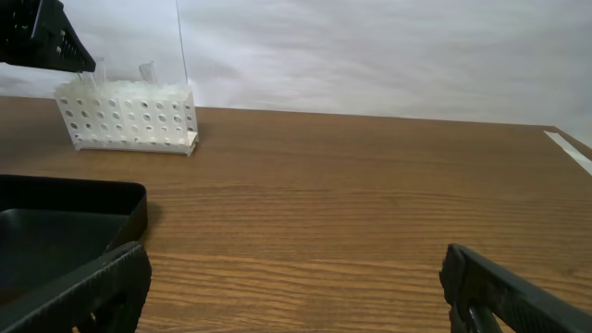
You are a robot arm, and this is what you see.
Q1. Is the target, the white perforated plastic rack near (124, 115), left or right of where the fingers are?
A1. Left.

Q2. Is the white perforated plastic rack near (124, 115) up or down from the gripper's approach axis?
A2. Shift down.

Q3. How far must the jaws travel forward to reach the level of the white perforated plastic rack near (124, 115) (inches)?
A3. 13.4 in in the pointing direction.

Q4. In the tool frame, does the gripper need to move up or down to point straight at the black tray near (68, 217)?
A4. It's down.

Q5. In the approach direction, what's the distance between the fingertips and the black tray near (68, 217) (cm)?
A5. It's 19.3 cm.

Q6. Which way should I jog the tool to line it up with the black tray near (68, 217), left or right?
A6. From what I can see, left.

